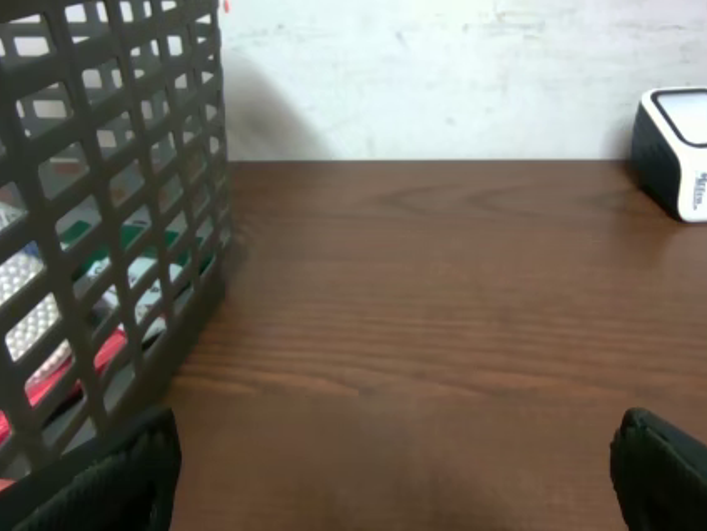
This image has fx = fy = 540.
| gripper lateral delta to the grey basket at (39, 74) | 11.7 cm left. |
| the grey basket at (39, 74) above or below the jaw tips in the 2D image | Above. |
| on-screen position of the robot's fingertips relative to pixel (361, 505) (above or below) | Above. |
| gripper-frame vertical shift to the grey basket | 4.4 cm up. |
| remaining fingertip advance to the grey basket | 11.6 cm. |
